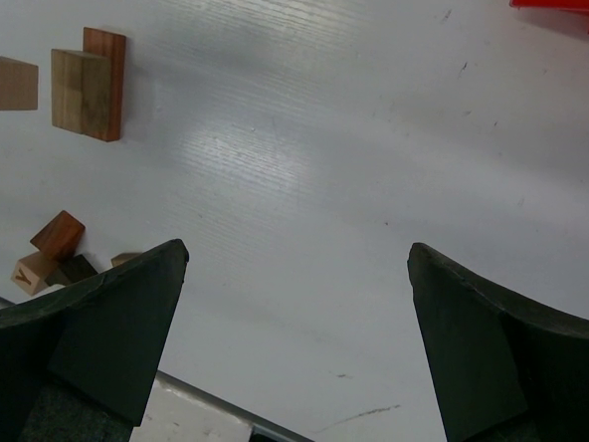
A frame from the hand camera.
Operator: To slide the dark brown block at (77, 268) to the nearest side edge of the photo, which way should it move, right or left? Answer in JSON.
Robot: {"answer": "left"}
Operator: To measure how far the reddish-brown wedge block at (57, 240) is from the gripper, holding the tape's zero end at the gripper, which way would the tape run as seen from the camera, left or right? Answer in JSON.
Robot: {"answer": "left"}
Operator: To get the dark brown block at (77, 268) centred in the shot as soon as possible, should the camera turn left or right? Answer in JSON.
Robot: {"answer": "left"}
Operator: Which edge of the reddish-brown wedge block at (57, 240), left or right as the camera sees it, should a person grab to hold it at the end farthest from the gripper? Answer in JSON.
Robot: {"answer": "left"}
